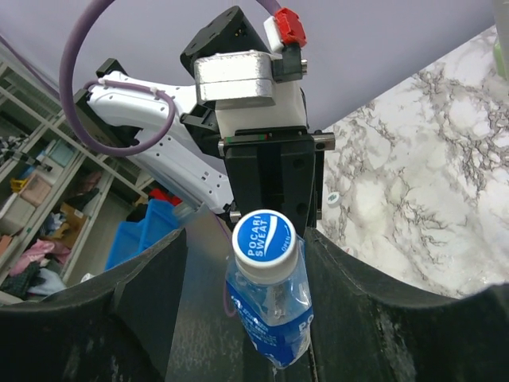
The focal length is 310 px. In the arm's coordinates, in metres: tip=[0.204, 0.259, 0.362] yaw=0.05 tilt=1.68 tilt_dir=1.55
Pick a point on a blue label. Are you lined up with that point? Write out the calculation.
Blue label: at (264, 238)
Where the gripper would land, going straight down: (244, 234)
Error right in the image ≈ 0.011 m
Error up in the image ≈ -0.007 m
Image right, in the arm's axes = (cos(yaw), sin(yaw)) = (cos(0.05), sin(0.05)) = (0.999, 0.050)
Image up, in the arm's axes = (-sin(yaw), cos(yaw)) = (-0.050, 0.999)
Move = error right × image right + error up × image up = 0.011 × (0.999, 0.050) + (-0.007) × (-0.050, 0.999) = (0.011, -0.006) m
New position = tip + move = (0.204, 0.259) + (0.011, -0.006) = (0.215, 0.253) m
Distance to move = √(0.011² + (-0.006)²) = 0.013 m
Lined up (within 0.02 m)? 0.013 < 0.02, so yes
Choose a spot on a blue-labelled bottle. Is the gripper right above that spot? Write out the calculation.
Blue-labelled bottle: at (266, 276)
Where the gripper would land, going straight down: (244, 234)
Error right in the image ≈ 0.002 m
Error up in the image ≈ -0.017 m
Image right, in the arm's axes = (cos(yaw), sin(yaw)) = (cos(0.05), sin(0.05)) = (0.999, 0.050)
Image up, in the arm's axes = (-sin(yaw), cos(yaw)) = (-0.050, 0.999)
Move = error right × image right + error up × image up = 0.002 × (0.999, 0.050) + (-0.017) × (-0.050, 0.999) = (0.003, -0.017) m
New position = tip + move = (0.204, 0.259) + (0.003, -0.017) = (0.207, 0.242) m
Distance to move = √(0.003² + (-0.017)²) = 0.017 m
Lined up (within 0.02 m)? 0.017 < 0.02, so yes
